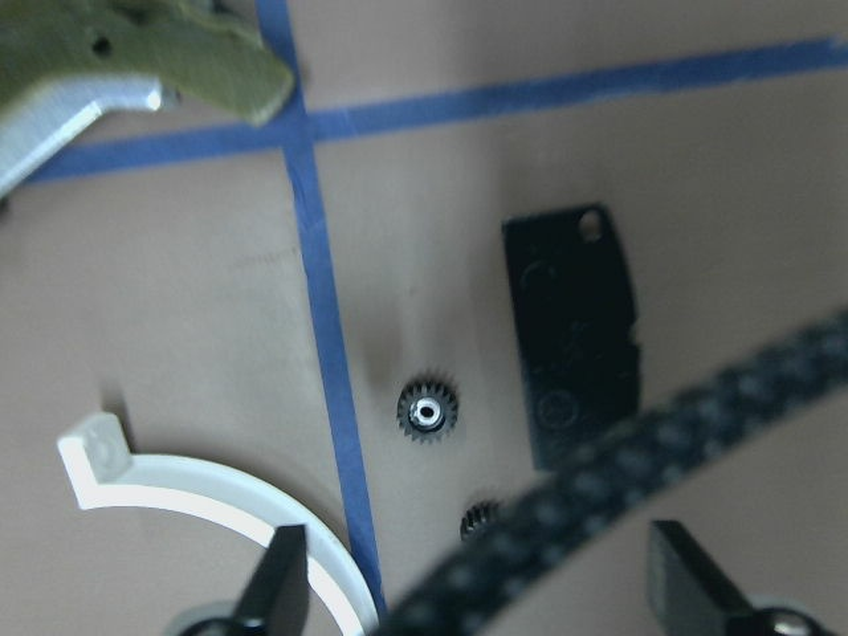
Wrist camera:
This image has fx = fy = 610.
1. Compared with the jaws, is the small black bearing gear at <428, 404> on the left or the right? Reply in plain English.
Relative to my fingers, the small black bearing gear at <428, 404> is on my left.
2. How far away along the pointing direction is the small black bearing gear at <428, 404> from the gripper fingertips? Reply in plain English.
The axial distance from the jaws to the small black bearing gear at <428, 404> is 2.3 in.
